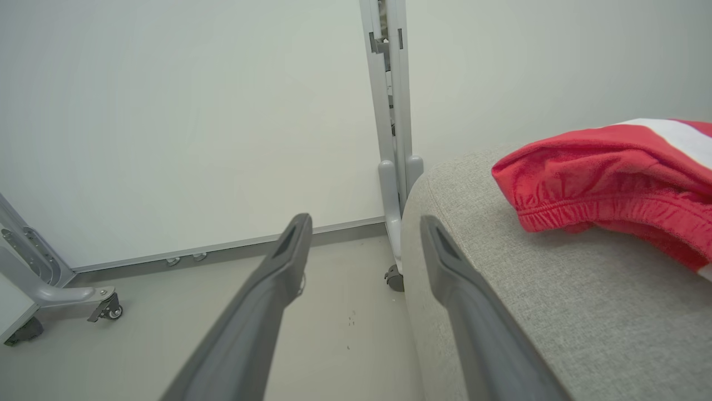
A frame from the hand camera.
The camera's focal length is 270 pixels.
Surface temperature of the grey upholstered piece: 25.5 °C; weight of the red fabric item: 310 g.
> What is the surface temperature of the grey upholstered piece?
The surface temperature of the grey upholstered piece is 25.5 °C.
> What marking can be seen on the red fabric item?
It has a white stripe on it.
> Would point (206, 314) be farther from the viewpoint than point (551, 235)? Answer in JSON.
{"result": true}
> Would you say the bare grey floor at (340, 312) or the seat at (528, 289) is farther from the camera? Answer in JSON.
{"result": "bare grey floor"}
> From where the camera is, is point (612, 228) the more distant one compared to point (527, 369)? Answer in JSON.
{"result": true}
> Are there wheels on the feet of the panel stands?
Yes, the stands have dark caster wheels on their feet.
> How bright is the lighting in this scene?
Bright and even
